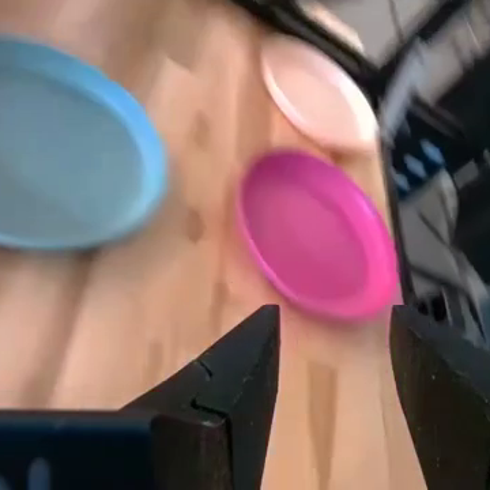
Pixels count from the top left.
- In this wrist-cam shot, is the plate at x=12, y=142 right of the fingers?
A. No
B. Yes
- A
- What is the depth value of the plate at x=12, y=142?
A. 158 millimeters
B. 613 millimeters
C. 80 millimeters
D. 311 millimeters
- D
